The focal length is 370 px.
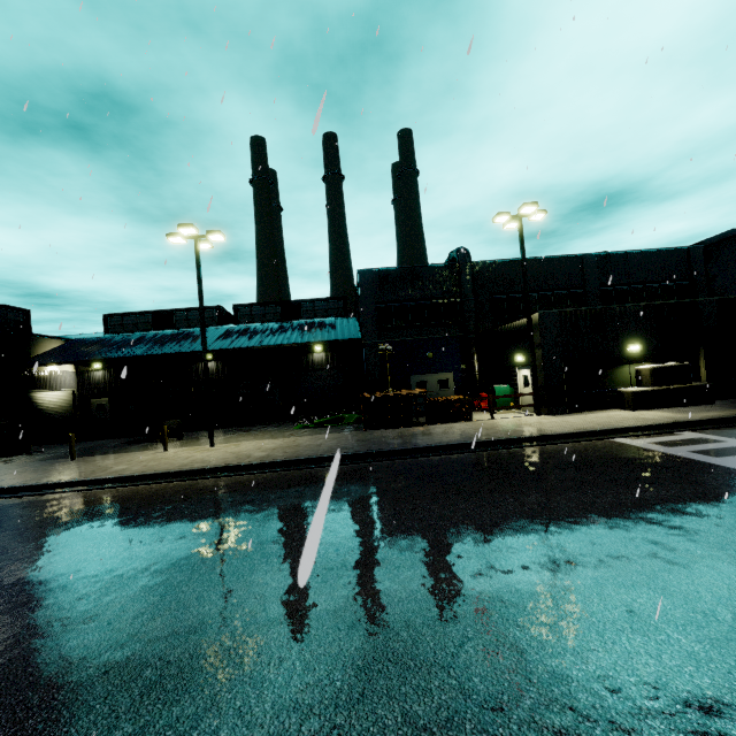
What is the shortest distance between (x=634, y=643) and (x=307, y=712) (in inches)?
126

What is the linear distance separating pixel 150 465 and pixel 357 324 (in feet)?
65.3

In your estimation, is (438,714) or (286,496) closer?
(438,714)

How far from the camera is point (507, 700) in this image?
3.12m

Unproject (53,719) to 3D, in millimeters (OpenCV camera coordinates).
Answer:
(-2848, 3181, 3332)

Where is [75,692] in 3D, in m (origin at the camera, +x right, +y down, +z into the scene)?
(-2.87, 3.19, 3.61)

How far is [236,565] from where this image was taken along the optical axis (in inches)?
234

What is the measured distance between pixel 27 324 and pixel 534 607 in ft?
132

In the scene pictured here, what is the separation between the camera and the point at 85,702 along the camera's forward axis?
11.5ft

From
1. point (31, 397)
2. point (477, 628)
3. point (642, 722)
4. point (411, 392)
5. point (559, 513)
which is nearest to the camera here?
point (642, 722)

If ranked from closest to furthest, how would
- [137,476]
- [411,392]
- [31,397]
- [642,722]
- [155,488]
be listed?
[642,722] < [155,488] < [137,476] < [411,392] < [31,397]

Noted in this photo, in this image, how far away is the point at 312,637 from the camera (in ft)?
13.5

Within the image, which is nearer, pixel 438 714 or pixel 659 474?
pixel 438 714

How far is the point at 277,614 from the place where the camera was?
4.57 meters

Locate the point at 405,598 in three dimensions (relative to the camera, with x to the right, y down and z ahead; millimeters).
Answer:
(474, 2927, 4672)

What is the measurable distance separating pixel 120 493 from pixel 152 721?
378 inches

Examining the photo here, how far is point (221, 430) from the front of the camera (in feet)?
81.2

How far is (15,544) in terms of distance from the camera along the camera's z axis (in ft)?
25.2

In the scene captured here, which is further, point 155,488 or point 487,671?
point 155,488

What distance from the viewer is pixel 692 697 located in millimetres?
3014

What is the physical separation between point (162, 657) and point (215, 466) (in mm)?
8921

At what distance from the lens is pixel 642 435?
12.8 metres

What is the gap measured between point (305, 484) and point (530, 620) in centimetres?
718
